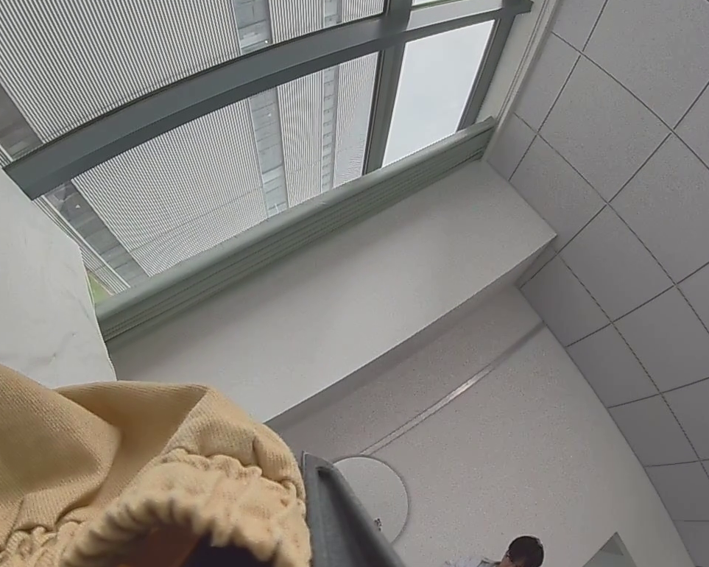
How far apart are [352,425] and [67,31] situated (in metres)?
2.670

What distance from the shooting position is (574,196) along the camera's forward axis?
88.51 inches

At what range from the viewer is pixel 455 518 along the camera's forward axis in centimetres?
245.4

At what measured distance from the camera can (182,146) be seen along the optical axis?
132.8 centimetres

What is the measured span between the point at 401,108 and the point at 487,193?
0.952 meters

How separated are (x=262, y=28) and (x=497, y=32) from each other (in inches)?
57.01

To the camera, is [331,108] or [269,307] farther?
[269,307]

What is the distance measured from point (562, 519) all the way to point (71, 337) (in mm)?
3291

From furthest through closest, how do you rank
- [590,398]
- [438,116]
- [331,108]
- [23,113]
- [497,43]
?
[590,398]
[438,116]
[497,43]
[331,108]
[23,113]

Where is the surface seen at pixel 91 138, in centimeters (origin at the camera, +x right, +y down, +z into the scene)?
(-89.1, -50.1, 105.7)

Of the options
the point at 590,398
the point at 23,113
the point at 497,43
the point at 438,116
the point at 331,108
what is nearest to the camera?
the point at 23,113

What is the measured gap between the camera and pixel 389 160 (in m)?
2.390

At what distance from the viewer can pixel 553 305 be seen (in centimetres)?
291.3

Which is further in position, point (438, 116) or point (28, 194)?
point (438, 116)

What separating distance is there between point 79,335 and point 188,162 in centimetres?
81.2

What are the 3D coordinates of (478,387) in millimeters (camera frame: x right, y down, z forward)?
(940, 778, 2829)

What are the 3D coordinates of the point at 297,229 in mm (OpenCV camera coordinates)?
(-312, -298, 2075)

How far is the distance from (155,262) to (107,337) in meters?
0.508

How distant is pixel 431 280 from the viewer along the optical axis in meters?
2.329

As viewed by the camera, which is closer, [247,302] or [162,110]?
[162,110]

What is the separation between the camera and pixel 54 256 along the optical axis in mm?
1009

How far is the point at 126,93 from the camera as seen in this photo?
107.8 centimetres

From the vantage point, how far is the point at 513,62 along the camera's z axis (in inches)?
81.87
